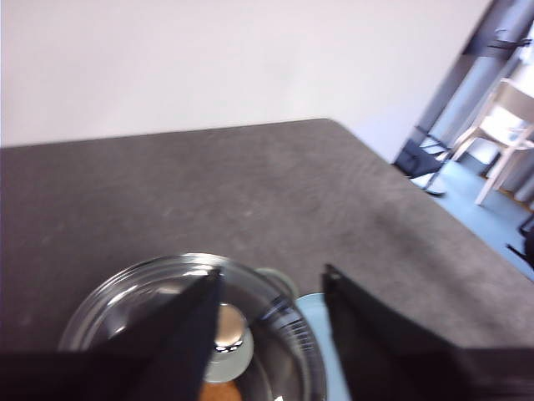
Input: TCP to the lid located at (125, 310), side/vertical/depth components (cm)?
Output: left by 14.7 cm / down by 16.4 cm / forward by 20.3 cm
